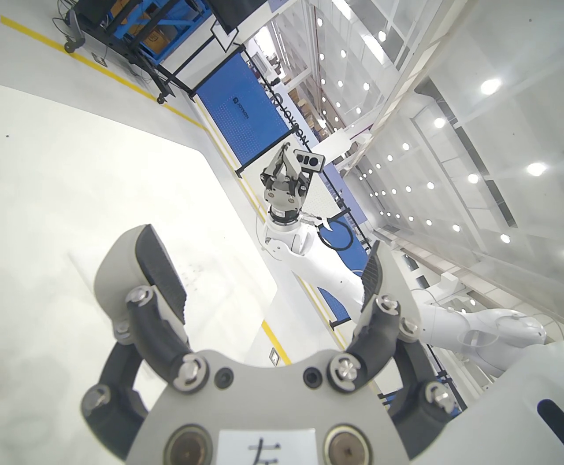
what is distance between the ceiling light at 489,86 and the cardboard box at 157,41 4.474 metres.
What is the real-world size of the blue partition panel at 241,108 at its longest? 1.414 metres.
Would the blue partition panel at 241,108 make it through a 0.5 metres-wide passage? Nope.
